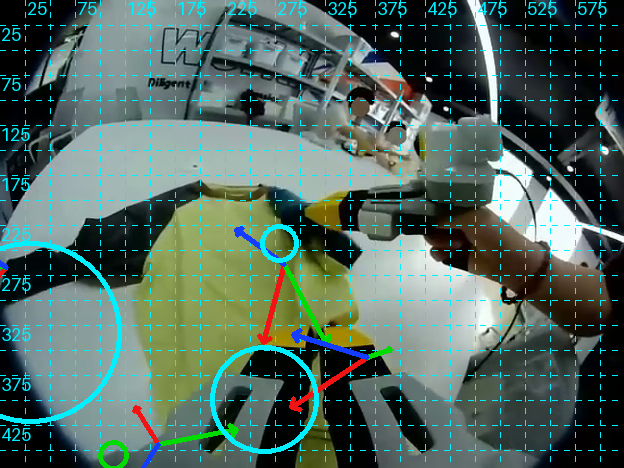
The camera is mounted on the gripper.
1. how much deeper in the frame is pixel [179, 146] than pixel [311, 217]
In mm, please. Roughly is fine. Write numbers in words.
two hundred eighteen millimetres
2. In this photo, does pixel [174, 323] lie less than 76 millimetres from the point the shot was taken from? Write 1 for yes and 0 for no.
0
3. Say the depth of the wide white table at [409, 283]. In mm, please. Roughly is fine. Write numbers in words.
three hundred eighteen millimetres
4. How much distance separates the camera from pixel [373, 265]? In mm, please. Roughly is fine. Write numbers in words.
three hundred twenty millimetres
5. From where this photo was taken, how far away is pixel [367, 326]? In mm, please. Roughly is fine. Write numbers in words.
two hundred sixteen millimetres
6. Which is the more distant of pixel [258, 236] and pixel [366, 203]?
pixel [258, 236]
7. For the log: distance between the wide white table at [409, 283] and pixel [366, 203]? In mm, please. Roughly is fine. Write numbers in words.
two hundred twelve millimetres
